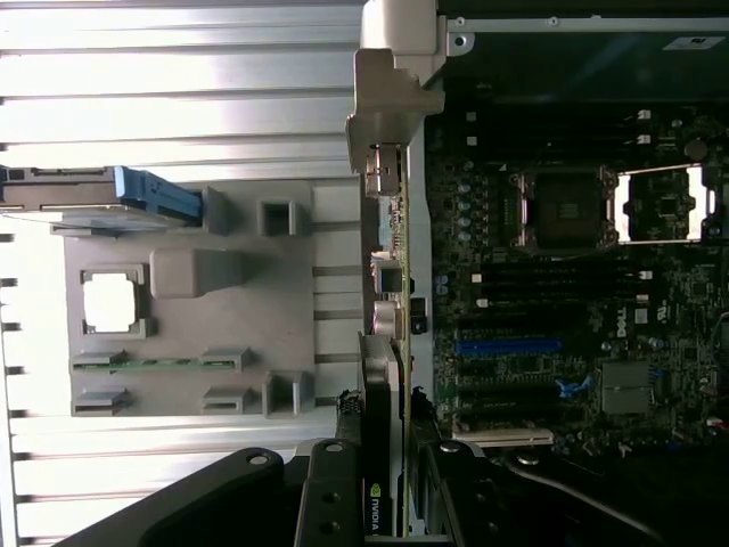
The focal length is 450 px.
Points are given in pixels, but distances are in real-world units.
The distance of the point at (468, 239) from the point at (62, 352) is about 15 in.
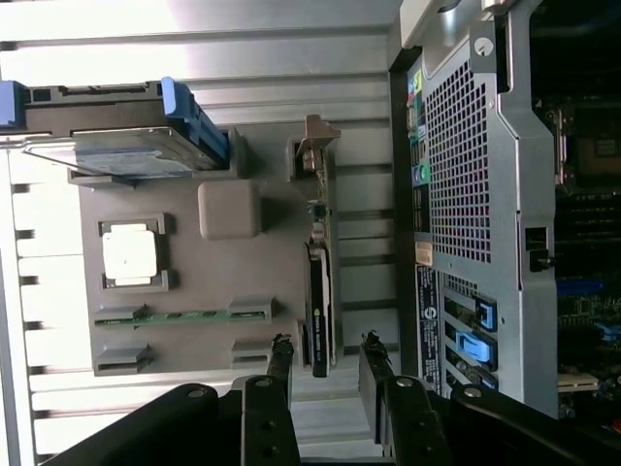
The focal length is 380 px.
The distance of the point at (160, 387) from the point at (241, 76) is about 11 in.
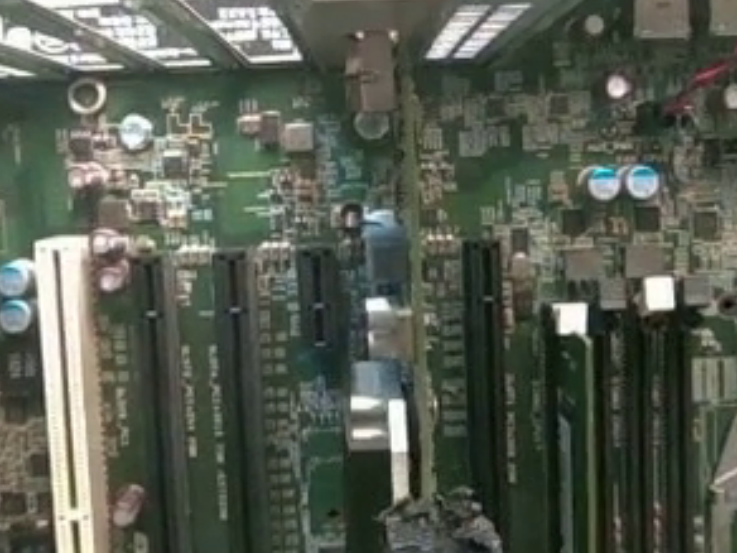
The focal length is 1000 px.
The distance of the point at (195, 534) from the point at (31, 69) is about 5 in.
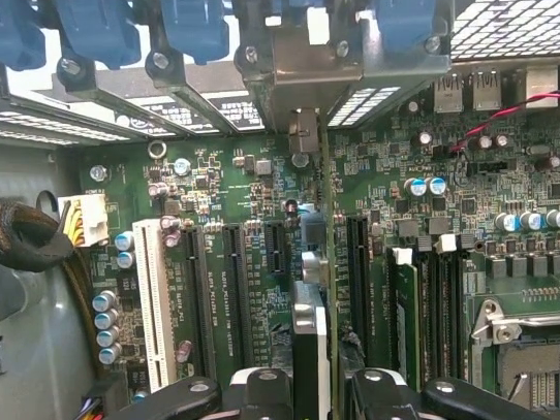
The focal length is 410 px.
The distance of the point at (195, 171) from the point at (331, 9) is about 5 in.
